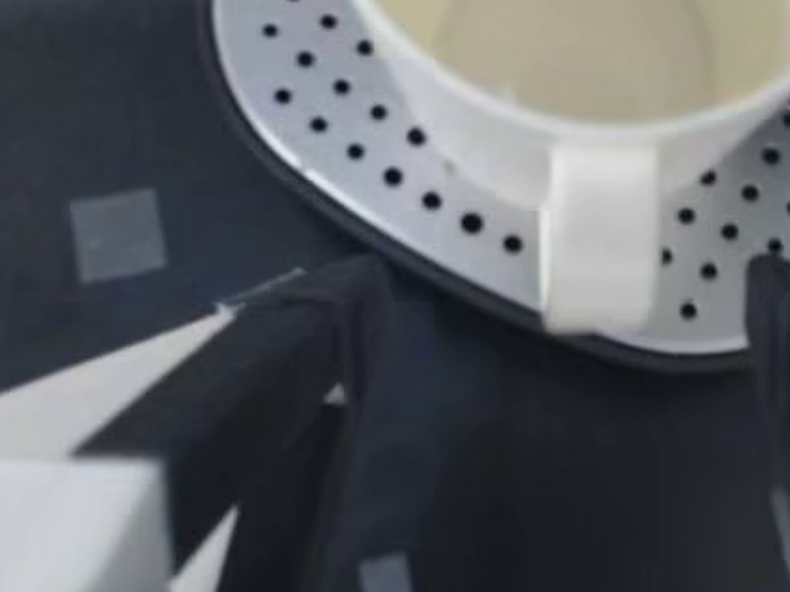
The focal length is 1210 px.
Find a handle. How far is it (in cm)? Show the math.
Position in the image: (601, 224)
Edge pixels: (542, 239), (658, 243)
Size in the image = √((658 - 542)² + (243 - 239)²) = 116 px
Real size ≈ 1.6 cm
Distance from the camera = focal length · real size / size in the image = 1210 · 1.6 / 116 = 16.7 cm
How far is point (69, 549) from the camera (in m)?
0.06
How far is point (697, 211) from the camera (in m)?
0.24
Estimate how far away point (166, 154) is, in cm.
27.1
